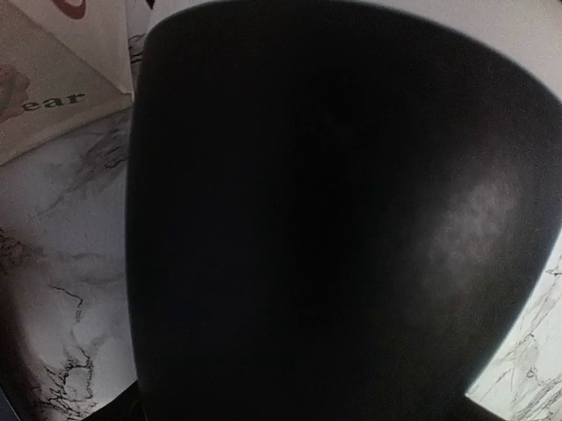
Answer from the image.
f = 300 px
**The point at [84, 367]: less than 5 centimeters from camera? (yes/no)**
No

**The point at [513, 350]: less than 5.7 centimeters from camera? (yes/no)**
No

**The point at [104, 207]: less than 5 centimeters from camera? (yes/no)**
No

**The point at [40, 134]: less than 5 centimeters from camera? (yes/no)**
No

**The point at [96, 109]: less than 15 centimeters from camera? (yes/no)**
Yes

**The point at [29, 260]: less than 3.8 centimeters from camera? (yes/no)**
No

